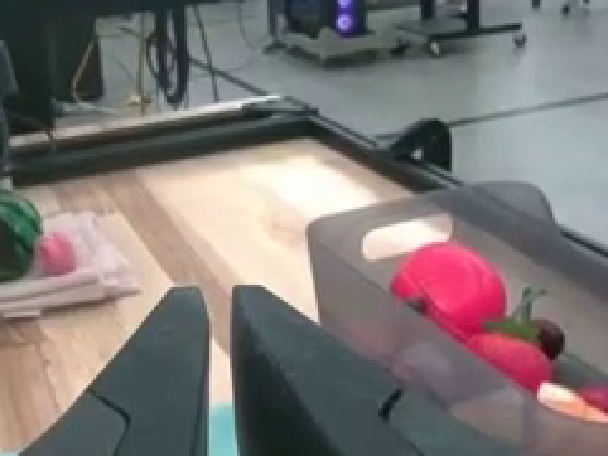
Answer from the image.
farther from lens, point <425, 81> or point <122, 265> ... Point <425, 81>.
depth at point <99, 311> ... 0.51 m.
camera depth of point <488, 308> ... 0.43 m.
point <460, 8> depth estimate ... 4.77 m.
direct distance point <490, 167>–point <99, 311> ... 2.68 m.
